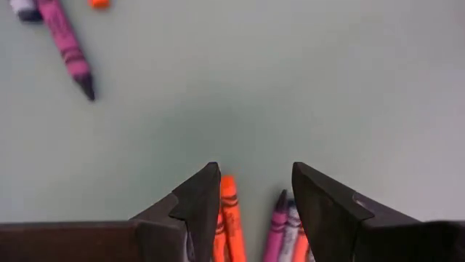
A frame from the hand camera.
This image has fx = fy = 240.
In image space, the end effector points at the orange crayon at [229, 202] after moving down.
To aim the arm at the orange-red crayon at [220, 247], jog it 0.8 inches to the left and 2.6 inches down.
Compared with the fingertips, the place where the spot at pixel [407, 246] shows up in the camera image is lower.
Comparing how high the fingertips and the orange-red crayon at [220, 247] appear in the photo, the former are higher.
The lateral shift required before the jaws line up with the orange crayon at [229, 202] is 0.5 inches to the left.
